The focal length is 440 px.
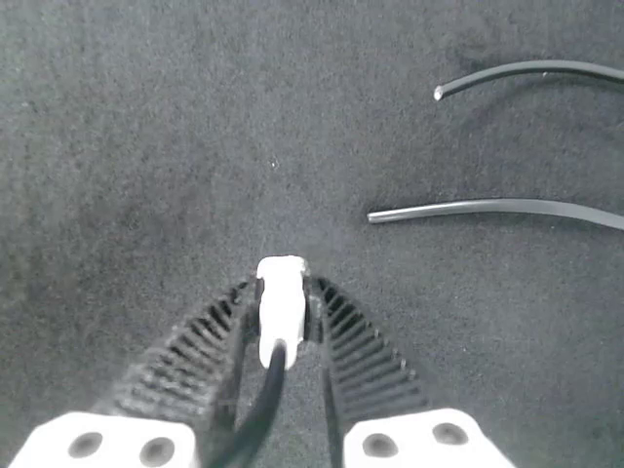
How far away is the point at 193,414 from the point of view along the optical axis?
0.261 feet

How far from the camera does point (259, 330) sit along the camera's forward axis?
0.387ft

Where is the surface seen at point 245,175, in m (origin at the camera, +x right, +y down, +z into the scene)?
(-0.024, -0.020, 0.176)

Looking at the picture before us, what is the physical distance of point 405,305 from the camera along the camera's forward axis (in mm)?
179

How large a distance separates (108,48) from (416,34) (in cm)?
11.8

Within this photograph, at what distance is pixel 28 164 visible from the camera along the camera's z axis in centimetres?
18.0

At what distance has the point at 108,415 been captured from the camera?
0.259 ft

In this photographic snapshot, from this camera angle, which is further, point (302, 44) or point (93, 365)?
point (93, 365)

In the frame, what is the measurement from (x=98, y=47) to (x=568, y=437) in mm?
245

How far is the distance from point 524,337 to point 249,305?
12.4cm

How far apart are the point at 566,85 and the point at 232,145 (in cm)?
12.7

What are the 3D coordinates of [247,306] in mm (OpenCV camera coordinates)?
(-15, 20, 110)

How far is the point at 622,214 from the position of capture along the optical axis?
0.170 metres

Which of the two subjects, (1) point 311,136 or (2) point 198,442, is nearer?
(2) point 198,442

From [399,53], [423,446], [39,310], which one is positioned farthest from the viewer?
[39,310]

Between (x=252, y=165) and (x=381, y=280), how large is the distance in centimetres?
6.9

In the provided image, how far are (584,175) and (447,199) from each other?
0.051 m

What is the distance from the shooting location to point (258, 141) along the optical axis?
174mm

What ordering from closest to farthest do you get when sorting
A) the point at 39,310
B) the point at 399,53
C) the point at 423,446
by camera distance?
the point at 423,446 < the point at 399,53 < the point at 39,310

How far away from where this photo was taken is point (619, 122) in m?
0.165

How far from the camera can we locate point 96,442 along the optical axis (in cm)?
7.5

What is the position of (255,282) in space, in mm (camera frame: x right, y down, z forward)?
(-14, 15, 121)

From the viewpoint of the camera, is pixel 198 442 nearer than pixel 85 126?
Yes
